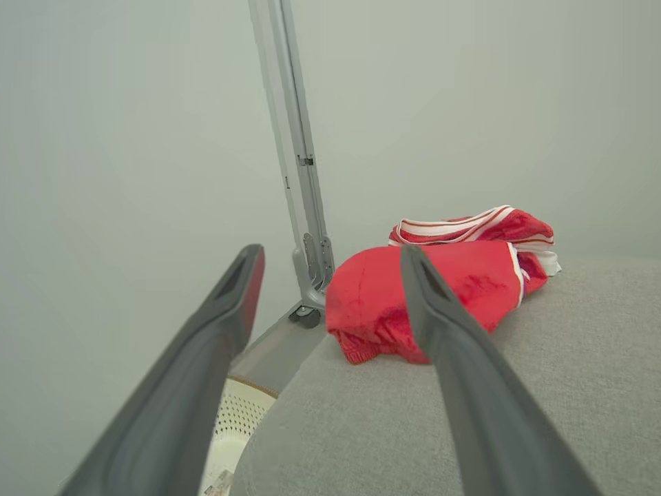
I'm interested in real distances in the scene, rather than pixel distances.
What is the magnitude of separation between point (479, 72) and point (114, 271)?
776 millimetres

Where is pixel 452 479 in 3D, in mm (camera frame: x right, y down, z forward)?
(83, 159, 233)

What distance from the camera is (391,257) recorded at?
0.404 meters

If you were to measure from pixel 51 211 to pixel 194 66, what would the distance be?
348 mm

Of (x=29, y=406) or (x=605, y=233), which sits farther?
(x=605, y=233)

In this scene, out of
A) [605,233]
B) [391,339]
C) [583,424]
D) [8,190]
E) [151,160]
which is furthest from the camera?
[605,233]

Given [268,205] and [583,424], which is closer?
[583,424]

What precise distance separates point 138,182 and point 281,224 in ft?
1.250

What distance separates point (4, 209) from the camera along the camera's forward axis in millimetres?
407

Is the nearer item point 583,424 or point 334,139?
point 583,424

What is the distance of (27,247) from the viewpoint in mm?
432

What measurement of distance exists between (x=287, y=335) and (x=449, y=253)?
63.6cm

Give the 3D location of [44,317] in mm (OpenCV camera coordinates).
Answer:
(-406, 99, 458)

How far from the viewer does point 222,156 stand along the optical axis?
676mm

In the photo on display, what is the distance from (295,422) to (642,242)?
0.752 m

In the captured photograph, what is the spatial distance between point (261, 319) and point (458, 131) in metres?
0.637

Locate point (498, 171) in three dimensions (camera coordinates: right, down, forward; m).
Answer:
(0.361, -0.166, 0.726)

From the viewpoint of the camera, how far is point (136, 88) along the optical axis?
0.516 metres

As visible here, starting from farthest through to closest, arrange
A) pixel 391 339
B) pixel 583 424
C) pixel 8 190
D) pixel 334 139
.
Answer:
pixel 334 139 > pixel 8 190 > pixel 391 339 > pixel 583 424

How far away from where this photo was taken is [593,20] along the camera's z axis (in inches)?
22.35

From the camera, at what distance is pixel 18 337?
43.6 centimetres

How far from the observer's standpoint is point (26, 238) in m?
0.429

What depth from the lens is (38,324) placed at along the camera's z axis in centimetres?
45.4
